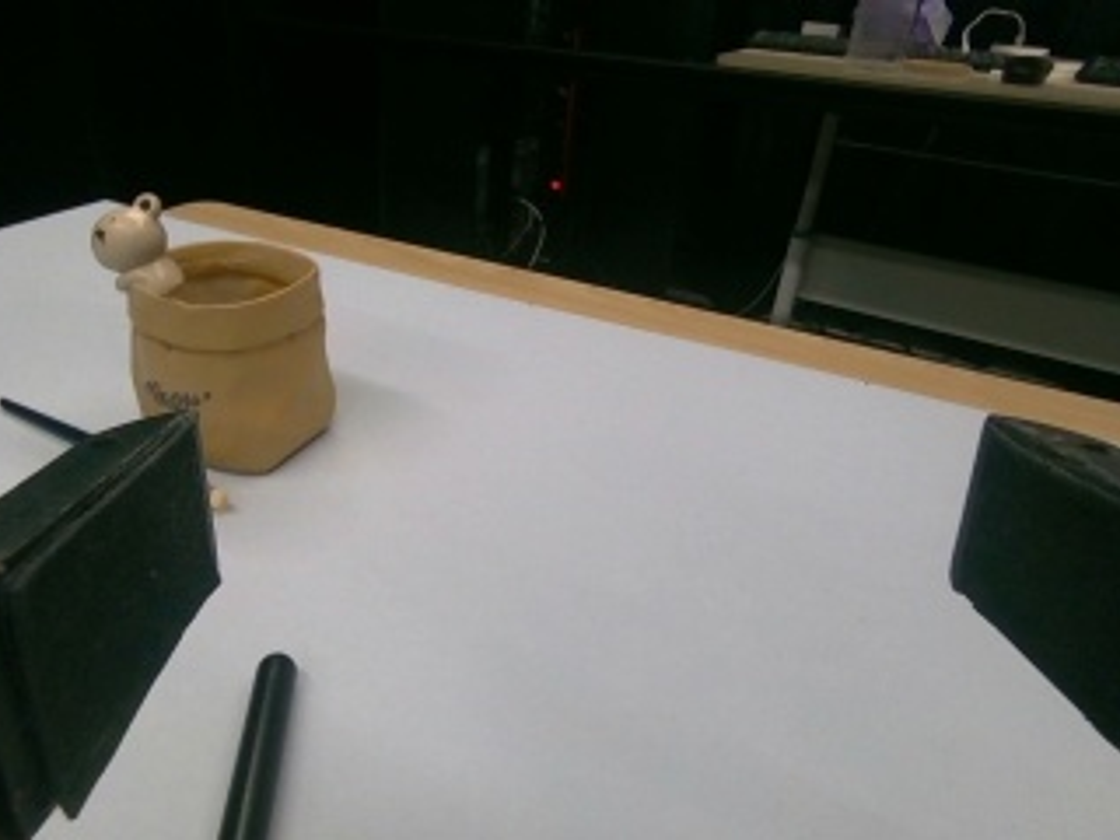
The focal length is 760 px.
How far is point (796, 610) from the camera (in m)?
0.26
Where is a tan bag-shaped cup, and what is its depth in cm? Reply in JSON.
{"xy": [229, 362], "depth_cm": 28.8}
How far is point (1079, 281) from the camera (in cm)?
141.0
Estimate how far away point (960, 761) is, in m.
0.21
